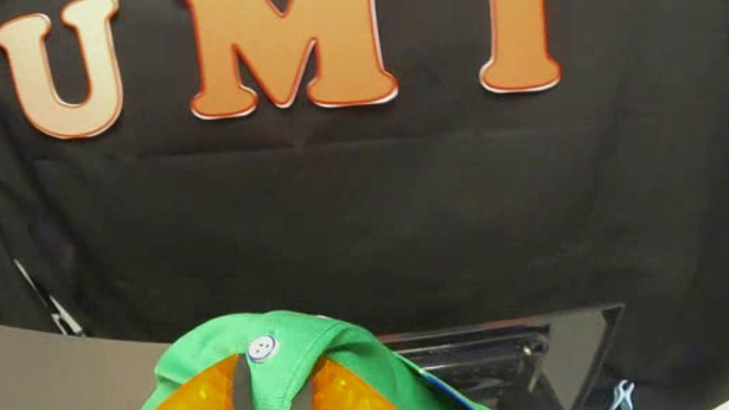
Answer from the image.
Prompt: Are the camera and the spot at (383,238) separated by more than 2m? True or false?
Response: False.

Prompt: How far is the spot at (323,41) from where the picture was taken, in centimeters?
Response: 71.6

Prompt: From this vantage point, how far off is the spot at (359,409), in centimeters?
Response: 11.1

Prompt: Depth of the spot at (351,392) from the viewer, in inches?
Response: 4.7

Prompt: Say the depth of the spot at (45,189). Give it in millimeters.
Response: 801

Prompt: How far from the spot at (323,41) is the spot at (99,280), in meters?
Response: 0.819

